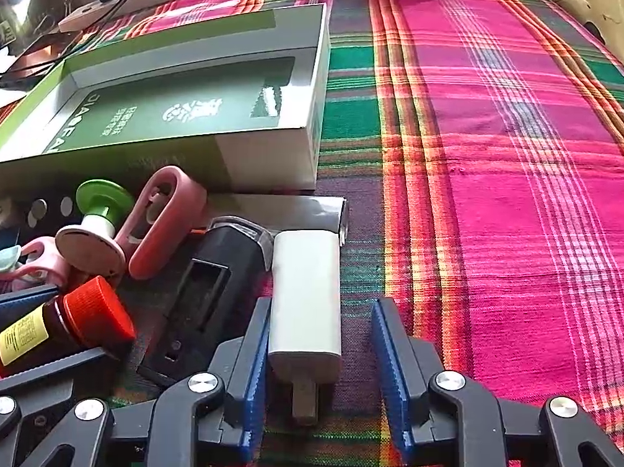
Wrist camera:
1. Can you tell me if the white charger is too wide for a gripper that opens to 4.1 centimetres?
a: No
b: Yes
a
2. From the camera's view, to reach the red cap seen at (x=98, y=317), which way must the white charger travel horizontally?
a: left
b: right
a
